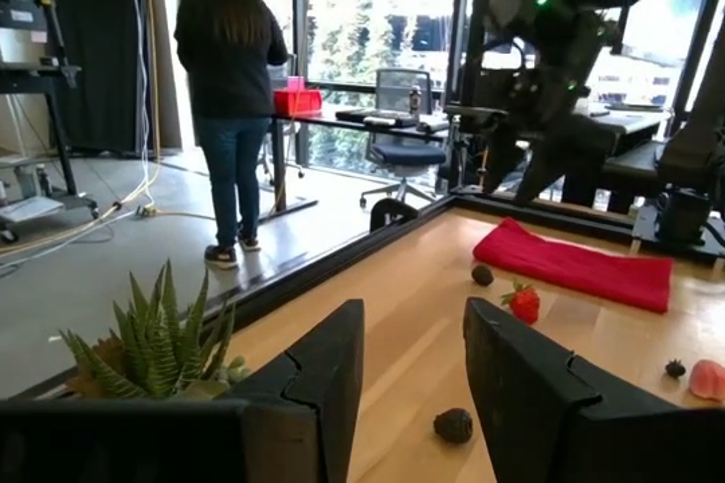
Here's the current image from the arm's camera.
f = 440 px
Question: To bring the dark berry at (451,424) within the gripper's grasp, should the gripper travel toward the camera image's right side?
Answer: yes

Question: A stop to keep the small red strawberry at (524,299) from being dragged toward the gripper should go on which side of the small red strawberry at (524,299), right or left, in the camera's view?
Answer: left

Question: If you pan a magnifier upward starting at the photo's bottom edge, which of the small red strawberry at (524,299) or the dark berry does it pass over first?
Answer: the dark berry

Question: If a horizontal line swept down the image from its top edge, which would it touch first, the dark berry or the small red strawberry at (524,299)?
Answer: the small red strawberry

Question: By the rule that equal-sized things look smaller with distance, which of two equal-sized objects at these positions would seem largest, the dark berry or the small red strawberry at (524,299)?
Answer: the dark berry

